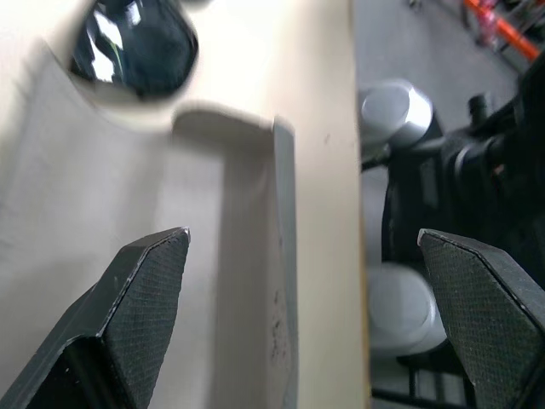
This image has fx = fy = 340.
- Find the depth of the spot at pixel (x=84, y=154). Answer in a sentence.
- The spot at pixel (x=84, y=154) lies at roughly 14.6 cm from the camera.
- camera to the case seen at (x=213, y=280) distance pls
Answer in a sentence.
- From the viewpoint of this photo, the case seen at (x=213, y=280) is 15.3 cm away.
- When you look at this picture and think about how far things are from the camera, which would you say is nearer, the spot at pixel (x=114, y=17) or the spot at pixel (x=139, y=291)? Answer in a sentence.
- Of the spot at pixel (x=114, y=17) and the spot at pixel (x=139, y=291), the lower depth value goes to the spot at pixel (x=139, y=291).
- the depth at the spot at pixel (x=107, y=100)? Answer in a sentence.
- The spot at pixel (x=107, y=100) sits 15.7 cm from the camera.
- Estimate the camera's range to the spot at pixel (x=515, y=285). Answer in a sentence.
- Measured from the camera, the spot at pixel (x=515, y=285) is 6.6 cm away.
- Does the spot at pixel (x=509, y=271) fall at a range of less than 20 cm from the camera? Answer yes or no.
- yes
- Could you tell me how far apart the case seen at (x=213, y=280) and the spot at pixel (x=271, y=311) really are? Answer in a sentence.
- From the case seen at (x=213, y=280) to the spot at pixel (x=271, y=311) it is 3.1 cm.
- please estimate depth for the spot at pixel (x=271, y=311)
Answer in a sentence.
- The distance between the lens and the spot at pixel (x=271, y=311) is 15.8 cm.
